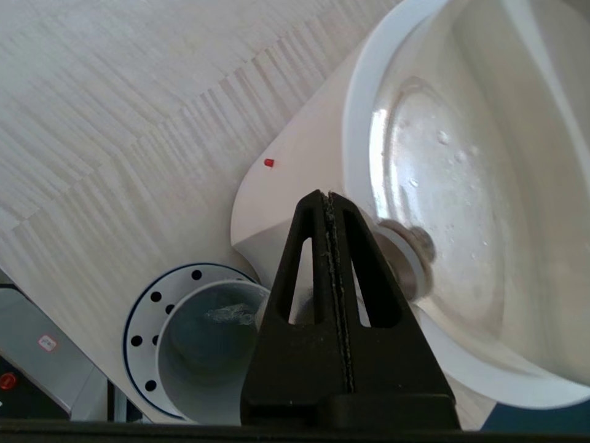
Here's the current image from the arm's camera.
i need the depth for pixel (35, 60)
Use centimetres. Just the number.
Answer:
31.6
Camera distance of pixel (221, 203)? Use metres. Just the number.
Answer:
0.352
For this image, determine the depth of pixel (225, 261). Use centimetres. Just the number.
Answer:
34.5
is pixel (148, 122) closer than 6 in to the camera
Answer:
No
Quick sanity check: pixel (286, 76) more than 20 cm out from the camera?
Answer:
Yes
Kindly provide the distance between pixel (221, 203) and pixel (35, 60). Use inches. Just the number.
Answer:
7.5
